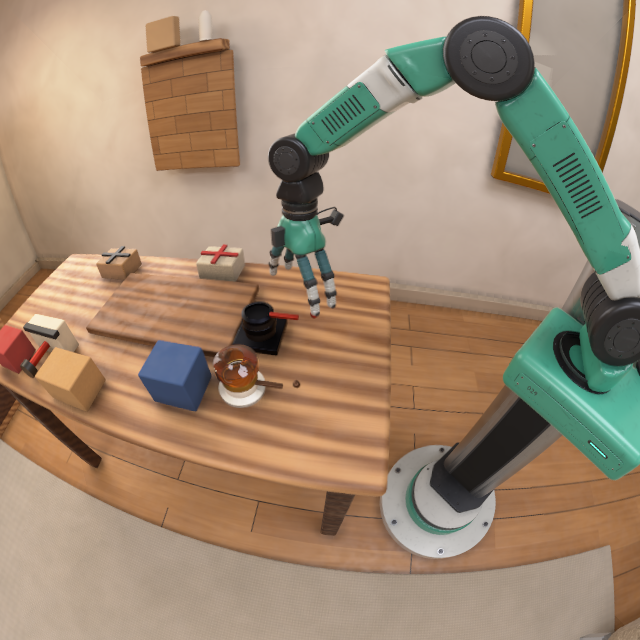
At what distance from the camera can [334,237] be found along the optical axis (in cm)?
177.9

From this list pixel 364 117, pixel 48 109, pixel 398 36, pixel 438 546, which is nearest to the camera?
pixel 364 117

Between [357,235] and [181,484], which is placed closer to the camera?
[181,484]

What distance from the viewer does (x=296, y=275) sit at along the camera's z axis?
2.880 ft

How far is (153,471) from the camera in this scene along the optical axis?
1133 mm

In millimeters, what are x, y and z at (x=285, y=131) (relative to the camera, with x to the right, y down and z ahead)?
(-169, -925, 1394)

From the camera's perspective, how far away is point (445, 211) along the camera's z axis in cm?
155.5

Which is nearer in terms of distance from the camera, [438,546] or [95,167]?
[438,546]

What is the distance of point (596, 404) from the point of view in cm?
34.7

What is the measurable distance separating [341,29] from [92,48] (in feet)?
4.65

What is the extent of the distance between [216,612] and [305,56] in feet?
7.34

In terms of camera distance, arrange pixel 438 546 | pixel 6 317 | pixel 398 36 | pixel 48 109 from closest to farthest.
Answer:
pixel 438 546
pixel 398 36
pixel 48 109
pixel 6 317

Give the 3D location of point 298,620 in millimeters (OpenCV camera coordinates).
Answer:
(-71, 998, 741)

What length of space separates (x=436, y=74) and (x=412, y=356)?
1.49 m

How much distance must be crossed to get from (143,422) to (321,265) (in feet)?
1.47

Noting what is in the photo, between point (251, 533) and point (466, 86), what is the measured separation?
4.373 ft

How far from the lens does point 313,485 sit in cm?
47.8

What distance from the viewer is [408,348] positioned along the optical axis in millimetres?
1679

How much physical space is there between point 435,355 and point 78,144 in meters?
2.58

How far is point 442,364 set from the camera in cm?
160.0

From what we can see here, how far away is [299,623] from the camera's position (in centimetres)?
73.3

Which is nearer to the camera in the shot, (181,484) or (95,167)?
(181,484)

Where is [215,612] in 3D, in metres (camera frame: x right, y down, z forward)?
(-0.355, 0.994, 0.736)
